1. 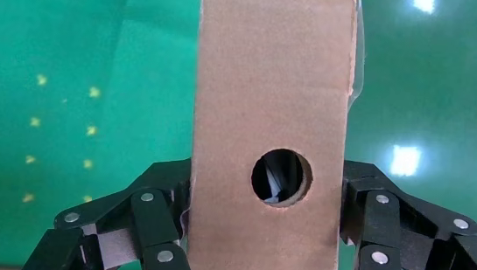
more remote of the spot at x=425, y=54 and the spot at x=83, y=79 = The spot at x=425, y=54.
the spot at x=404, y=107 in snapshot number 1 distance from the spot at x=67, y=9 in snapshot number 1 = 606 mm.
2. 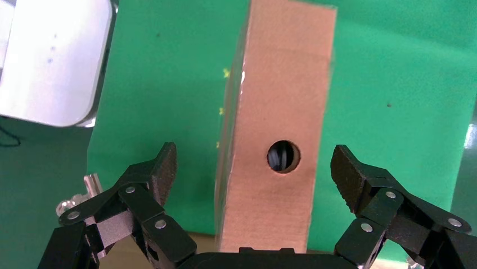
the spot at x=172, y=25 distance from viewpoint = 376 mm.
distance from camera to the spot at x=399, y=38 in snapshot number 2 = 396 mm.
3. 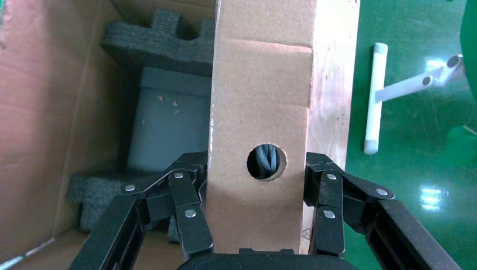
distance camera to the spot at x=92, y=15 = 378 mm.
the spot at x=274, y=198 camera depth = 126 mm.
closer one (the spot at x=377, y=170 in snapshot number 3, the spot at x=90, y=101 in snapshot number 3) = The spot at x=90, y=101 in snapshot number 3.
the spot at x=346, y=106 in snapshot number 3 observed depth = 1088 mm.
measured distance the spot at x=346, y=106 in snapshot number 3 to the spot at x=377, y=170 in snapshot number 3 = 381 mm.
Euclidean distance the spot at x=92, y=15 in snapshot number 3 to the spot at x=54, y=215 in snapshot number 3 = 311 mm.
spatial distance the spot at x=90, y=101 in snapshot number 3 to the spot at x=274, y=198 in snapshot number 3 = 403 mm.
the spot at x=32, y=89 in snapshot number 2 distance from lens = 655 mm.
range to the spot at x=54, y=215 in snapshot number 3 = 361 mm.
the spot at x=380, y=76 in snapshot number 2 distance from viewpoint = 397 mm.
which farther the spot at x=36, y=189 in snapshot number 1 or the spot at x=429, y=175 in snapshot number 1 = The spot at x=429, y=175 in snapshot number 1.
